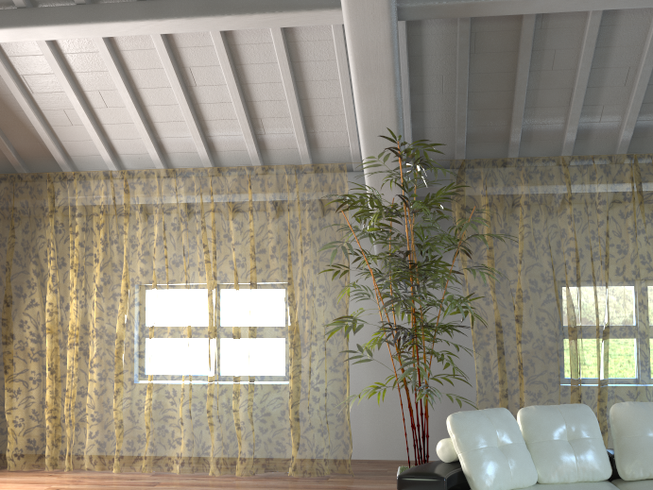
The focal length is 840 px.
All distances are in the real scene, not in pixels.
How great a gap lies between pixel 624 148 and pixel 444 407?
2708mm

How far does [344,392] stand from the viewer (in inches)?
489

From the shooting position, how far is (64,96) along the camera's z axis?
6613 millimetres

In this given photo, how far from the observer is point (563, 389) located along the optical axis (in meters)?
11.9

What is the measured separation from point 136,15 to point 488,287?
27.4 feet

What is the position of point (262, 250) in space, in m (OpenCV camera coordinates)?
(-1.13, 0.10, 14.72)

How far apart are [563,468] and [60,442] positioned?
66.9 ft

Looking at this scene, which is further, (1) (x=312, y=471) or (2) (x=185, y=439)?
(2) (x=185, y=439)

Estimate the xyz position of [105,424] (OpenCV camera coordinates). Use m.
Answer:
(-4.10, 3.33, 15.47)

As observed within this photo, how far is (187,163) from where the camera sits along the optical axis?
24.0ft

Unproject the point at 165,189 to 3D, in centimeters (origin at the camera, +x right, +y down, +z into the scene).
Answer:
(-295, -102, 1538)

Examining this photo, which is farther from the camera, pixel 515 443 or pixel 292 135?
pixel 292 135

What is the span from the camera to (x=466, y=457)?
4.31 m

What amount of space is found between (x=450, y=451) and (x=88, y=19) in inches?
142

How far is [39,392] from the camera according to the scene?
636 inches

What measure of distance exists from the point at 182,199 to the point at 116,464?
33.2 feet

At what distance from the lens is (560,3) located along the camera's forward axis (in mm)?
5220

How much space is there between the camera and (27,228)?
55.1 feet

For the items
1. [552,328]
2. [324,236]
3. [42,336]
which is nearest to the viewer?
[552,328]

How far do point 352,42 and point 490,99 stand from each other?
1.66 m

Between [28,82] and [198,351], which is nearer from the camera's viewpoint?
[28,82]

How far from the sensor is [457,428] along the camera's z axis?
173 inches

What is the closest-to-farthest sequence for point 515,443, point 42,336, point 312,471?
1. point 515,443
2. point 312,471
3. point 42,336
